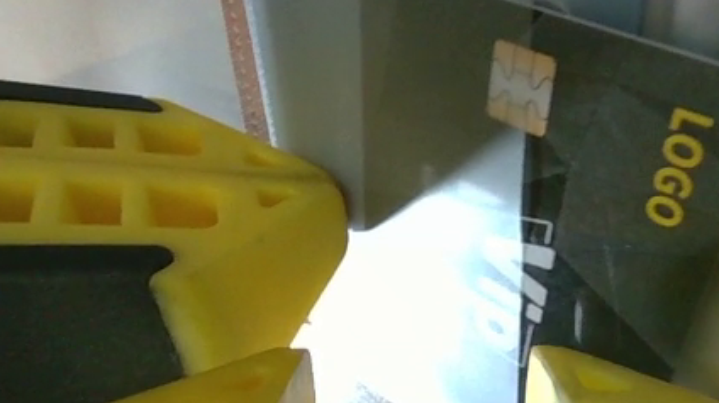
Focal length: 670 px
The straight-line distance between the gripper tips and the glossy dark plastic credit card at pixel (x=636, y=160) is 0.04 m.
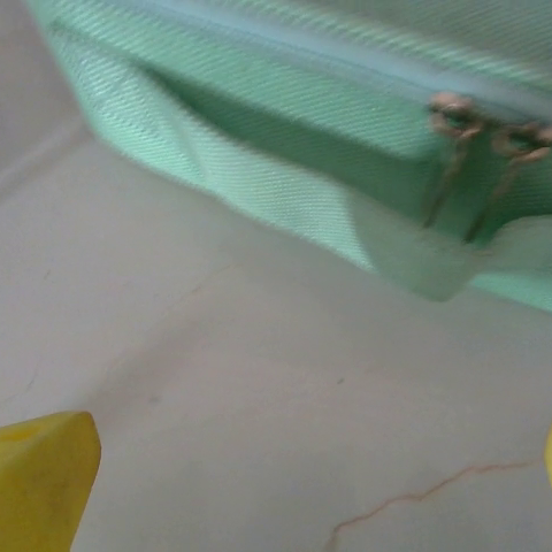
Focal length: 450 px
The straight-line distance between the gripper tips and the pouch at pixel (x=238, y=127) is 0.09 m.
